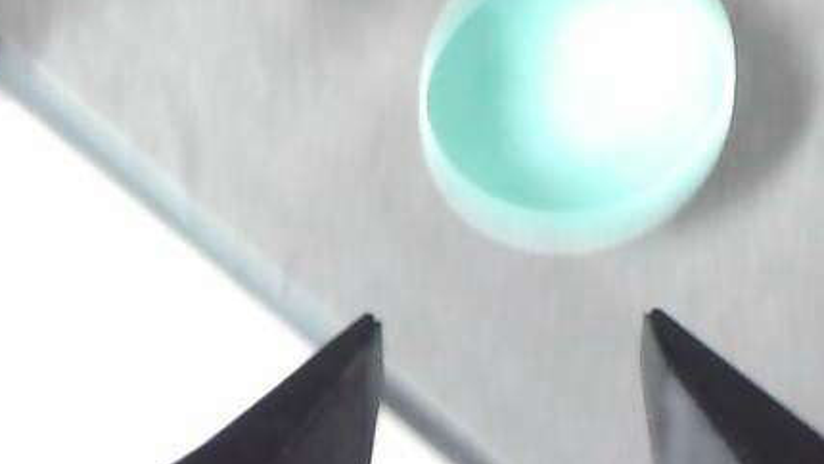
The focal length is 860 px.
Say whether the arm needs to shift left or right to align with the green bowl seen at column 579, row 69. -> Right.
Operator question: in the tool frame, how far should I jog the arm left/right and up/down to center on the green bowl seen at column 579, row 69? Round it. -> Right: 3 cm; down: 4 cm.
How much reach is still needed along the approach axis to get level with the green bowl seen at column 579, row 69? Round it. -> 26 cm.
